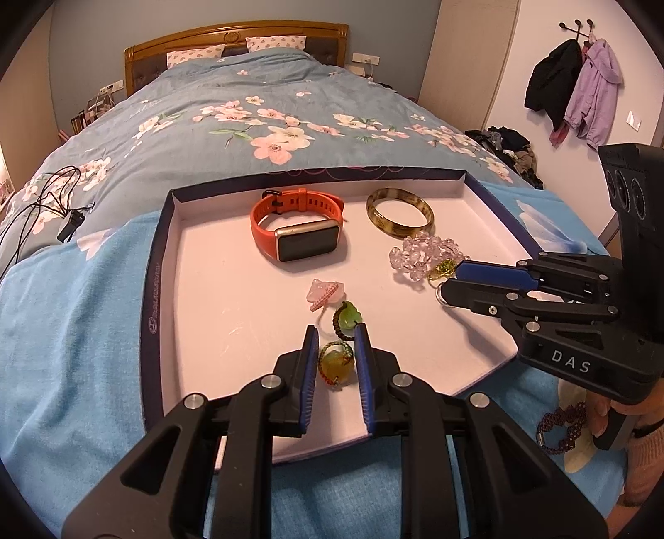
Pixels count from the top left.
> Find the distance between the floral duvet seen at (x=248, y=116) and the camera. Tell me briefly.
The camera is 47.7 cm from the floral duvet seen at (x=248, y=116).
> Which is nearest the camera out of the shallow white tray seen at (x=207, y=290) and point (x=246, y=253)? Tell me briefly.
It looks like the shallow white tray seen at (x=207, y=290) is nearer.
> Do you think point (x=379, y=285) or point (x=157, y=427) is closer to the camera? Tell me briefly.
Point (x=157, y=427) is closest.
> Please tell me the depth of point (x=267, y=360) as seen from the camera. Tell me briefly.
12.4 cm, roughly.
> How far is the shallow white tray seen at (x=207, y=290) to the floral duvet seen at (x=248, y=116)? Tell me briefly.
It's about 49.7 cm.
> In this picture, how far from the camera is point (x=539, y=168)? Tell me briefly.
Maybe 115.4 cm.
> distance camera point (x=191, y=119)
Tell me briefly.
About 41.9 cm from the camera.
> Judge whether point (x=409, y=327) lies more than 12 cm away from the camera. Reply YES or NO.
YES.
